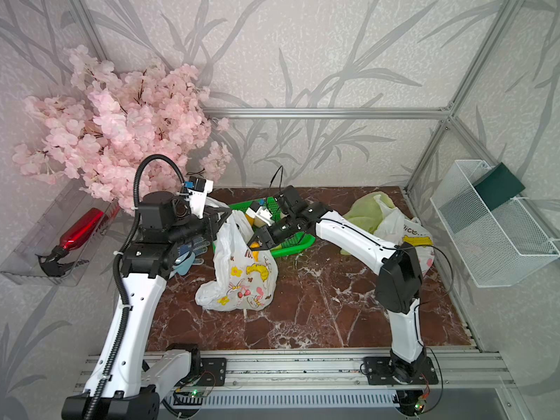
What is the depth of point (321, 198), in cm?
120.2
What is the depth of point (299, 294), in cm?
90.5
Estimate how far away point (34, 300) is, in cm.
61.4
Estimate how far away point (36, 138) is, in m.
0.612
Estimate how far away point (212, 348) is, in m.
0.795
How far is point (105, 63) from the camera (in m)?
0.693
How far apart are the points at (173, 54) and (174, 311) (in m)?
0.842
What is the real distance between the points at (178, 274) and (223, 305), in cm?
26.1
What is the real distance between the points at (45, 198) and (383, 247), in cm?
81.0
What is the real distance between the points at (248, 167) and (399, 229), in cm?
67.9
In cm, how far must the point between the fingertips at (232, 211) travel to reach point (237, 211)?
7.2
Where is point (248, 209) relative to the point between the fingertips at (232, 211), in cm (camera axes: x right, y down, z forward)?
3.2, -0.5, 8.8
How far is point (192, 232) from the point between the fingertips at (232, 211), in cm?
13.4
